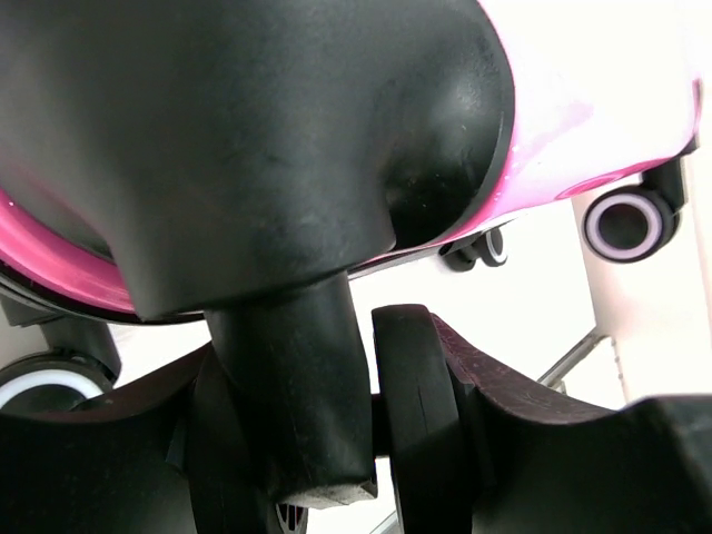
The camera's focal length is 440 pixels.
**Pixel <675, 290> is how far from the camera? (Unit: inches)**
Pixel <675, 290> sits about 25.0 inches away.

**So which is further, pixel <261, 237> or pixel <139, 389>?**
Pixel <139, 389> sits farther back.

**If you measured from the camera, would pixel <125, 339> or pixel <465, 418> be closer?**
Pixel <465, 418> is nearer the lens.

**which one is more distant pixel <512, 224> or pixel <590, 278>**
Pixel <590, 278> sits farther back.

